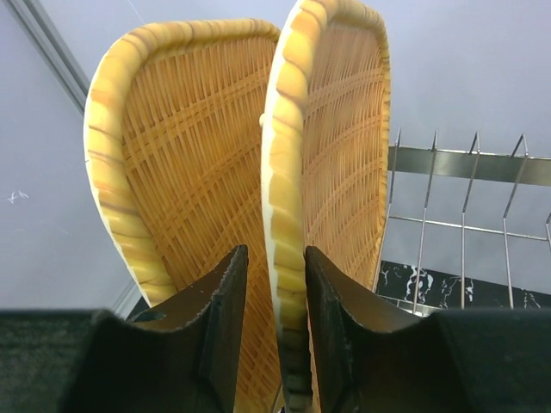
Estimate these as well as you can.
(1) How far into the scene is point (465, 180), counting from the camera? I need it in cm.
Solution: About 44.5 cm
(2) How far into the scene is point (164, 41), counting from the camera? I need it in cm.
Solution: About 12.6 cm
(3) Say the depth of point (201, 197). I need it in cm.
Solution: About 15.9 cm
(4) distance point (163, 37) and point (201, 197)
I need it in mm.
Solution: About 68 mm
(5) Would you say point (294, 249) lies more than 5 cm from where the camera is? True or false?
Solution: True
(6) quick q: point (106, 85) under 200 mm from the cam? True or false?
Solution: True
